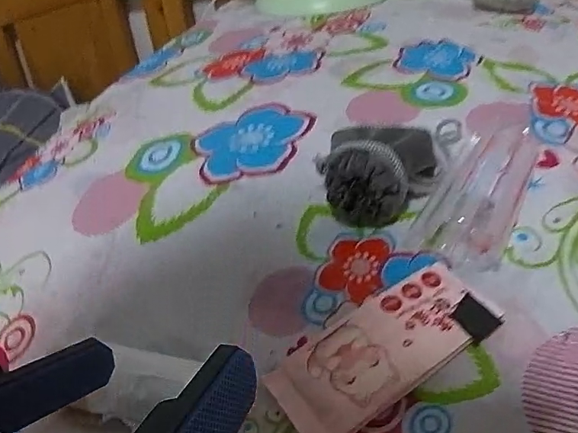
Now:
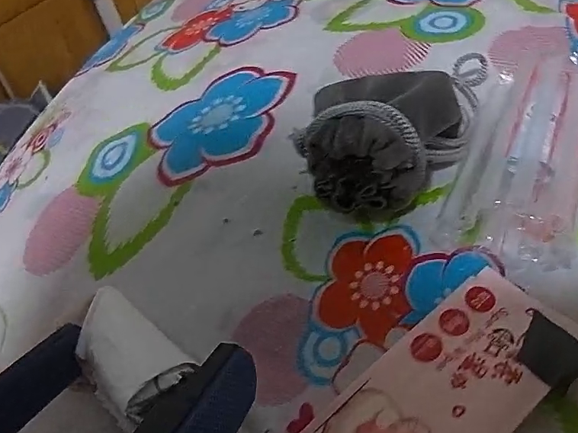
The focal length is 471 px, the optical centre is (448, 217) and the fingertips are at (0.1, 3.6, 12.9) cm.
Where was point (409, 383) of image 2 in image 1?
[377, 323]
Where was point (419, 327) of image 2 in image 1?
[387, 292]
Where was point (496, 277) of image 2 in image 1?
[444, 269]
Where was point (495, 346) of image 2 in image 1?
[437, 308]
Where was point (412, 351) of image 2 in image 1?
[381, 305]
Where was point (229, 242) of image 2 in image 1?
[257, 229]
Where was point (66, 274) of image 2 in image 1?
[114, 237]
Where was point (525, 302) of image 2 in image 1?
[461, 286]
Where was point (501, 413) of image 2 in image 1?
[435, 348]
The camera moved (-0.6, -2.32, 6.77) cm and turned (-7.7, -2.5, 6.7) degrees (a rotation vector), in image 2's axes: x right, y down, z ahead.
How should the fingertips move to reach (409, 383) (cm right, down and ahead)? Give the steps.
In image 1: (377, 323)
Lens distortion: small
Without the rotation = (377, 323) rotated by (7.7, 2.5, -6.7) degrees = (408, 264)
Shift in y = 264 − 383 = -119 px
Pixels from centre = 264 − 217 = 47 px
Depth = (focal length × move down − pixels from centre × move ahead) / shift = (471 × (-2.32) − 47 × 6.77) / (-119) = (-1092.72 − 318.19) / (-119) = -1410.91 / (-119) = 11.9 cm
Right of the camera = (x − centre x) × depth / focal length = (409 − 448) × 11.9 / 471 = -1.0 cm
Down from the camera = (y − centre y) × depth / focal length = (383 − 217) × 11.9 / 471 = 4.2 cm
Offset = (right, down, depth) − fingertips = (-1.0, 4.2, 11.9) − (0.1, 3.6, 12.9) = (-1.1, 0.6, -1.0) cm
Would closing now pinch that exact spot? yes
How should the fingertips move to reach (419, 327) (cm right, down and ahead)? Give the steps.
In image 1: (387, 292)
Lens distortion: small
Without the rotation = (387, 292) rotated by (7.7, 2.5, -6.7) degrees = (414, 233)
Shift in y = 233 − 327 = -94 px
Pixels from centre = 233 − 217 = 16 px
Depth = (focal length × move down − pixels from centre × move ahead) / shift = (471 × (-2.32) − 16 × 6.77) / (-94) = (-1092.72 − 108.32) / (-94) = -1201.04 / (-94) = 12.8 cm
Right of the camera = (x − centre x) × depth / focal length = (419 − 448) × 12.8 / 471 = -0.8 cm
Down from the camera = (y − centre y) × depth / focal length = (327 − 217) × 12.8 / 471 = 3.0 cm
Offset = (right, down, depth) − fingertips = (-0.8, 3.0, 12.8) − (0.1, 3.6, 12.9) = (-0.9, -0.6, -0.1) cm
Would closing now pinch that exact spot? yes
